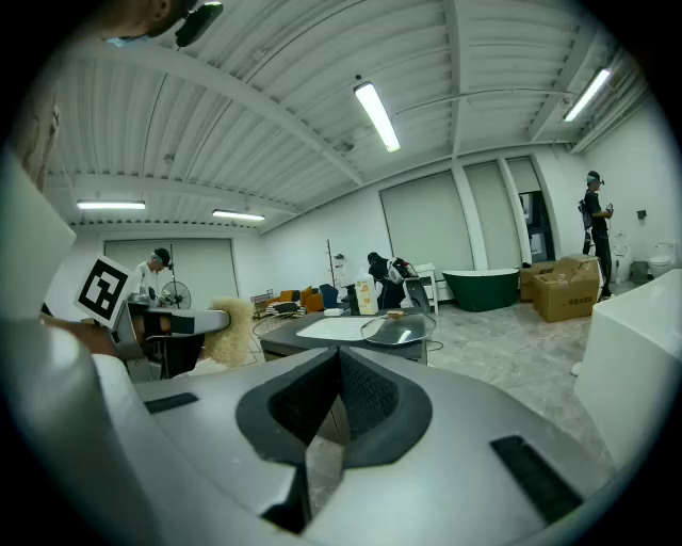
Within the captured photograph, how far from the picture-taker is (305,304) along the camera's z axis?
144.47 inches

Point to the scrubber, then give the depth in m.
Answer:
(227, 333), 0.179 m

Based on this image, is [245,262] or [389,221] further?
[245,262]

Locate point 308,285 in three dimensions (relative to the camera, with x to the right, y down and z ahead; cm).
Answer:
(-90.6, 44.5, 446.8)

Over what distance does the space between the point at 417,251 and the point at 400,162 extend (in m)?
1.857

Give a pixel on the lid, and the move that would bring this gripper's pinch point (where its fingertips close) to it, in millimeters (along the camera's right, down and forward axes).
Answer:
(396,330), offset (232, 190, 497)

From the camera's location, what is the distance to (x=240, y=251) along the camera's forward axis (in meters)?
4.732

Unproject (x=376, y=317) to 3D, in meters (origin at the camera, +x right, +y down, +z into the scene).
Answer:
(0.194, 0.257, 0.836)

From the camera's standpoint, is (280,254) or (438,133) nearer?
(438,133)

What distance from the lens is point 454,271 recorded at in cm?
261.2

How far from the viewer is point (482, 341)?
1.333 meters

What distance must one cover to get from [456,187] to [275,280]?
560.2cm

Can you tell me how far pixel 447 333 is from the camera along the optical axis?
5.821 feet

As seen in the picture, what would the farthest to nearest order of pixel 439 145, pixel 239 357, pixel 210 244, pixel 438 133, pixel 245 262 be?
1. pixel 245 262
2. pixel 210 244
3. pixel 439 145
4. pixel 438 133
5. pixel 239 357

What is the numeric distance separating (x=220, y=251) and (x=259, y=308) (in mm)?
2172

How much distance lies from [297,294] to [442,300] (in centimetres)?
373.1

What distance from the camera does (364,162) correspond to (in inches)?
108.45

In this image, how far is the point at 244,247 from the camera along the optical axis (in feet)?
15.952

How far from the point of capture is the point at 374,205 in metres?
3.412
